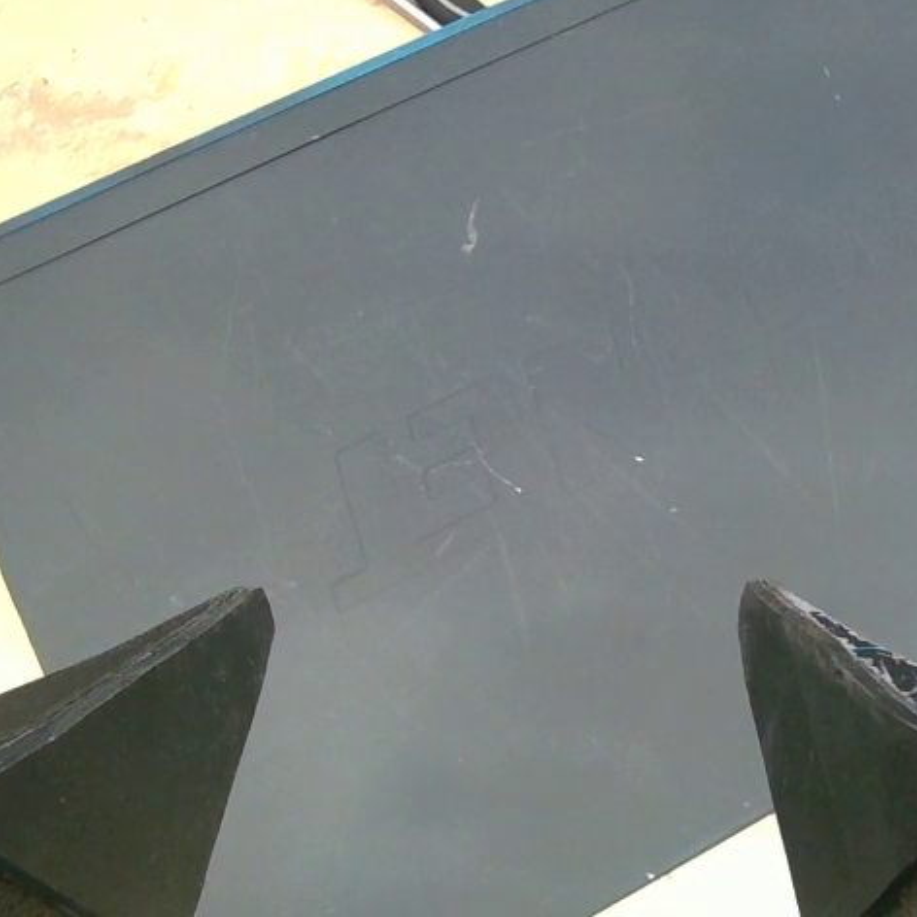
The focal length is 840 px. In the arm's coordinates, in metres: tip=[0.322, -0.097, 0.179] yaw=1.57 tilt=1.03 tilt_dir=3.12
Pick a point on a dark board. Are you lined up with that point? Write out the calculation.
Dark board: pixel (710, 286)
Spot straight below the gripper: (509, 611)
Offset right in the image ≈ 0.068 m
Offset up in the image ≈ 0.110 m
Image right, in the arm's axes = (cos(yaw), sin(yaw)) = (cos(1.57), sin(1.57)) = (0.001, 1.000)
Image up, in the arm's axes = (-sin(yaw), cos(yaw)) = (-1.000, 0.001)
Move = offset right × image right + offset up × image up = 0.068 × (0.001, 1.000) + 0.110 × (-1.000, 0.001) = (-0.110, 0.068) m
New position = tip + move = (0.322, -0.097) + (-0.110, 0.068) = (0.212, -0.029) m
Distance to move = √((-0.110)² + 0.068²) = 0.129 m
Lined up (within 0.02 m)? 0.129 ≥ 0.02, so no
